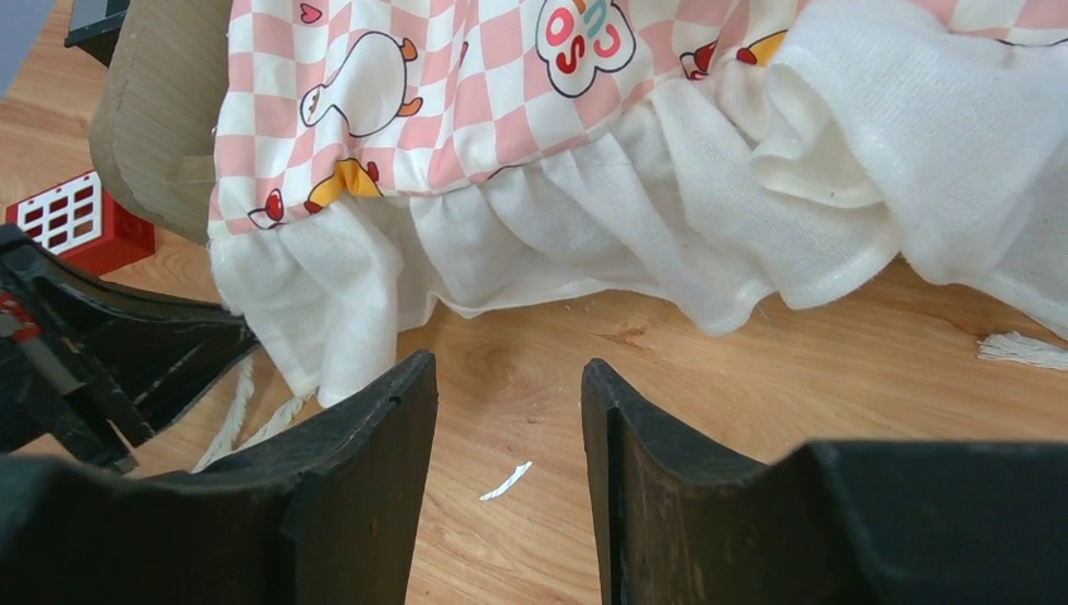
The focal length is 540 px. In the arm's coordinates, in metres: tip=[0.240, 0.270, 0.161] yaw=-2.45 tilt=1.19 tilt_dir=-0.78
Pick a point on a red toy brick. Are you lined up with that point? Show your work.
Red toy brick: pixel (72, 217)
Spot straight below the gripper: (588, 412)
Error right in the picture ≈ -0.350 m
Error up in the picture ≈ 0.140 m
Picture right, in the arm's axes = (cos(yaw), sin(yaw)) = (cos(-2.45), sin(-2.45)) = (-0.770, -0.638)
Picture up, in the arm's axes = (-sin(yaw), cos(yaw)) = (0.638, -0.770)
Move = error right * picture right + error up * picture up = -0.350 * (-0.770, -0.638) + 0.140 * (0.638, -0.770) = (0.359, 0.115) m
Goal = tip + move = (0.240, 0.270) + (0.359, 0.115) = (0.599, 0.385) m
Distance to move = sqrt(0.359^2 + 0.115^2) = 0.377 m
Lined up (within 0.02 m)? 0.377 >= 0.02, so no
